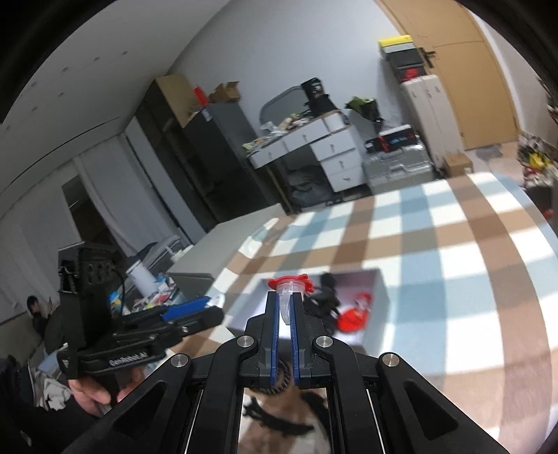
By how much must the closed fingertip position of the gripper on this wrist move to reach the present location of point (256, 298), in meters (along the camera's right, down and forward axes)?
(-0.043, 0.047, 0.181)

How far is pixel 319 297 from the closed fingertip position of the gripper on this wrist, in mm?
101

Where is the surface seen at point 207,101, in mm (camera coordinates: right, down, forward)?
(-900, -1646, 2002)

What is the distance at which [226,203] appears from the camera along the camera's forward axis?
241.9 centimetres

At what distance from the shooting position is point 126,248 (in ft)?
8.660

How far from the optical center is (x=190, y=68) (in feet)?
6.262

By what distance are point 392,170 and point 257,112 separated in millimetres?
1613

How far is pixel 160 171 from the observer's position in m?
2.621

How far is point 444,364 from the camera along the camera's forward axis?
13.8 centimetres

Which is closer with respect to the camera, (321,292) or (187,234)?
(321,292)

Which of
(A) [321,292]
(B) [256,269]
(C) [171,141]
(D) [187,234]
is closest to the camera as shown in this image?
(A) [321,292]

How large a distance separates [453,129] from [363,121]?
2.781 ft

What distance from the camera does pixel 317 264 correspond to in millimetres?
403

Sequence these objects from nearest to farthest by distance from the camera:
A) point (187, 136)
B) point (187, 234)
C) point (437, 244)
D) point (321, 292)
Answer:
point (321, 292) → point (437, 244) → point (187, 136) → point (187, 234)

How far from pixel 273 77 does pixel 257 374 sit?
7.891 feet

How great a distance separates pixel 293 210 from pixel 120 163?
2.929 metres

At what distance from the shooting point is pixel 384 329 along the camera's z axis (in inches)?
8.17

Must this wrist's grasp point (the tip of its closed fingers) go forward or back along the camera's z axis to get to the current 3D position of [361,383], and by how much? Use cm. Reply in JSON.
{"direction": "back", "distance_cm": 7.5}

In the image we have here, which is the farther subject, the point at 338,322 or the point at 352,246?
the point at 352,246

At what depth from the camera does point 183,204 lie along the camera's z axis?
9.272 feet

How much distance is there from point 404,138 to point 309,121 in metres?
0.803

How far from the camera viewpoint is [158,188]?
2835 millimetres

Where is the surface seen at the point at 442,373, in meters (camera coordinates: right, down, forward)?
(0.147, 0.123, 0.132)

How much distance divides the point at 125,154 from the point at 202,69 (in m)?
1.895

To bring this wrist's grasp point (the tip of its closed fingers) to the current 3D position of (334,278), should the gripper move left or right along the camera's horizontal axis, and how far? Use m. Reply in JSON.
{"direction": "right", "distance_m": 0.056}

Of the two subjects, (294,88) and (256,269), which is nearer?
(256,269)

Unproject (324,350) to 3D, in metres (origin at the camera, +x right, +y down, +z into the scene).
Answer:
(0.015, 0.041, 0.073)
